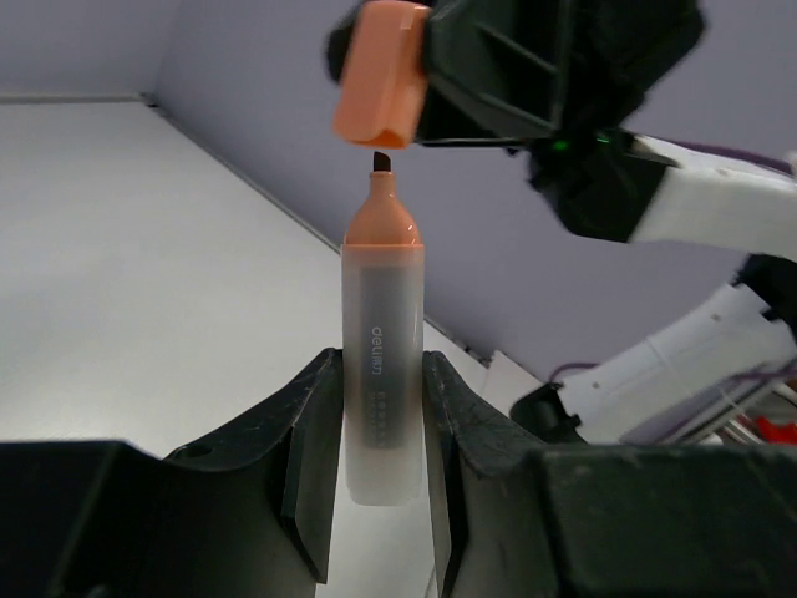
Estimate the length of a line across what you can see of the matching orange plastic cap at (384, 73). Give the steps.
Actual size ~ 2.4 cm
Endpoints: (342, 66), (426, 81)
Size in pixels = sqrt((426 - 342)**2 + (81 - 66)**2) = 85 px
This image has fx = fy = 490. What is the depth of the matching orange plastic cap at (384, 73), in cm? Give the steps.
Depth = focal length * actual size / size in pixels = 490 * 2.4 / 85 = 13.8 cm
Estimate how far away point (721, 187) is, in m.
0.310
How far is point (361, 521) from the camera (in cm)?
44.0
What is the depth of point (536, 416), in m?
0.485
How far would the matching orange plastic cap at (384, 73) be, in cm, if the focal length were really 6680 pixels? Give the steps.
Depth = focal length * actual size / size in pixels = 6680 * 2.4 / 85 = 188.6 cm
